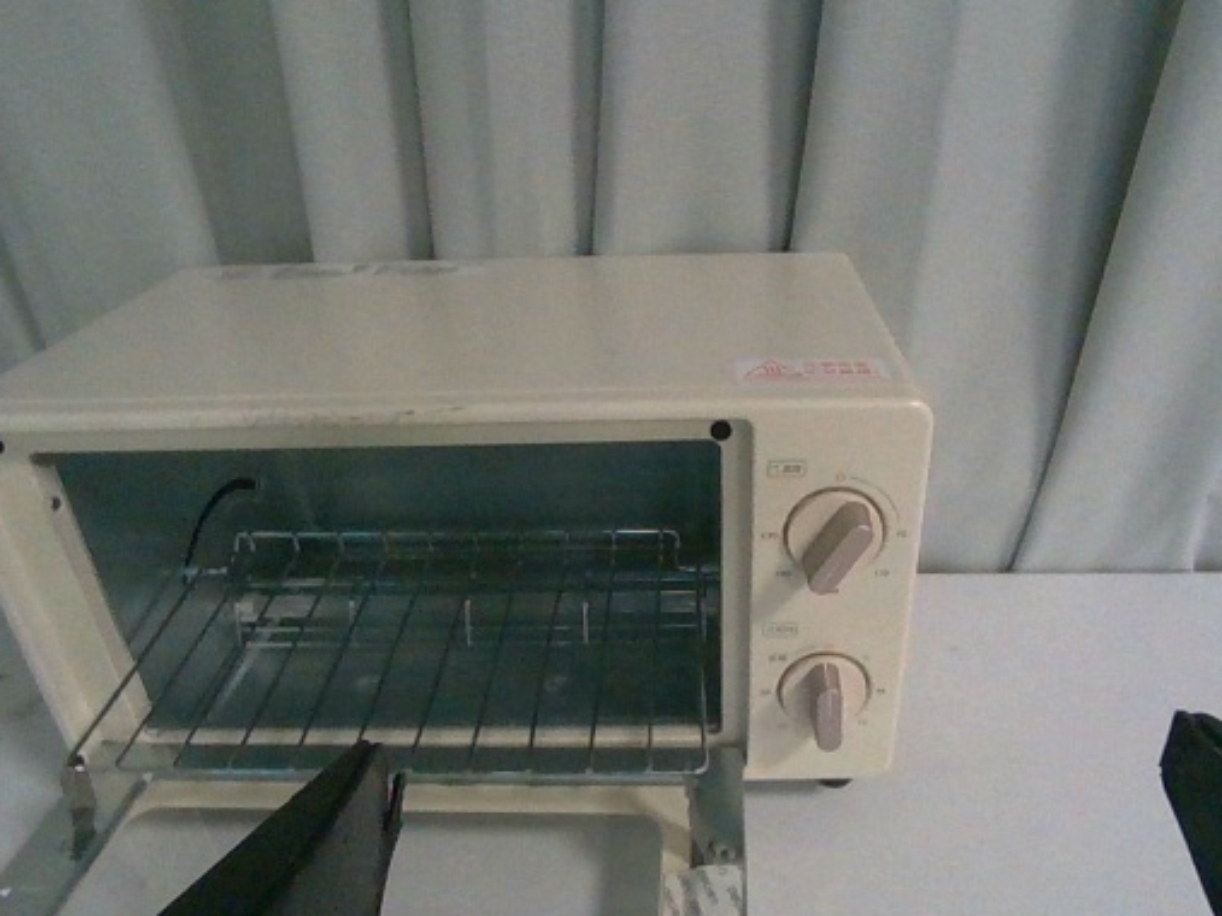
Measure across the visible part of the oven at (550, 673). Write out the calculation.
Actual size ≈ 34.2 cm
Edge pixels: (26, 652), (900, 688)
Apparent size = √((900 - 26)² + (688 - 652)²) = 875 px
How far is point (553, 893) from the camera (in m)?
0.392
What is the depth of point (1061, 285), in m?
0.489
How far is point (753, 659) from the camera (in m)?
0.369
